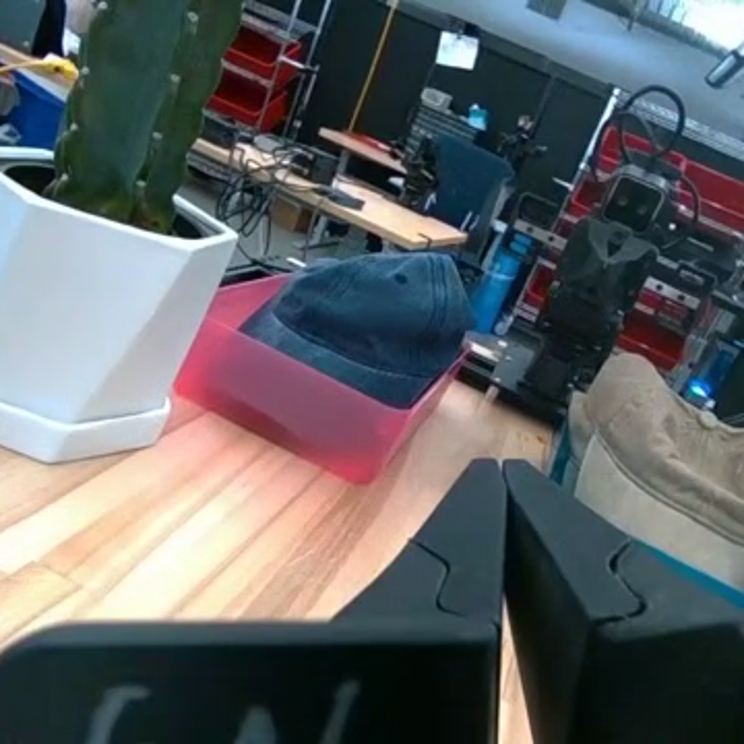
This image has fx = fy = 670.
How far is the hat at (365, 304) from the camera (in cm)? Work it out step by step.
Physical size ≈ 14.6 cm
Opposite edges: (303, 273), (460, 351)
Apparent size = √((460 - 303)² + (351 - 273)²) = 175 px
Distance from the camera = focal length × physical size / apparent size = 670 × 14.6 / 175 = 55.9 cm
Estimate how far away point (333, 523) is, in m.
0.432
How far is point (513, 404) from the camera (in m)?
0.778
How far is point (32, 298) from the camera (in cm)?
33.9
